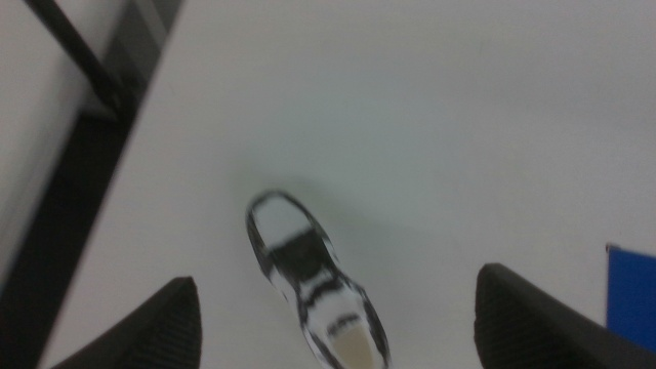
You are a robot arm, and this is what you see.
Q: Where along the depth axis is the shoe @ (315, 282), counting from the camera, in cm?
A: approx. 29.3 cm
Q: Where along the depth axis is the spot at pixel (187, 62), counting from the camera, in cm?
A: approx. 41.8 cm
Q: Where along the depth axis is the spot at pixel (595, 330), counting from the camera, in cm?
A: approx. 8.2 cm
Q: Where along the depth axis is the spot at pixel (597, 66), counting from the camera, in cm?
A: approx. 42.5 cm
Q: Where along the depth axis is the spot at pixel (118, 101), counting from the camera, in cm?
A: approx. 45.3 cm
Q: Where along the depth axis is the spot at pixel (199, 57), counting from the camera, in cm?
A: approx. 41.9 cm
